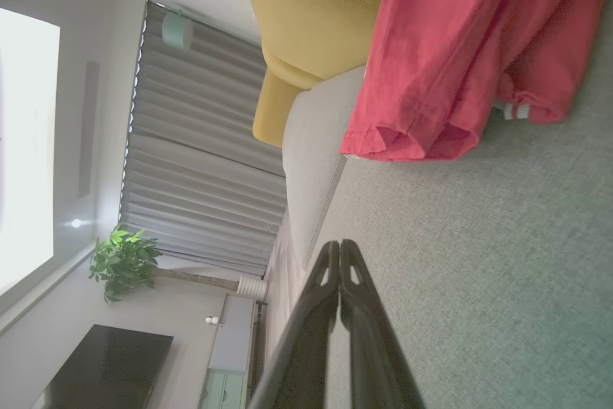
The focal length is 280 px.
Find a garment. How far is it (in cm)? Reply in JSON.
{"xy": [466, 53], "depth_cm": 12.6}
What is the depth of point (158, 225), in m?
3.853
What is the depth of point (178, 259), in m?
3.993
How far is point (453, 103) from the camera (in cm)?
13.6
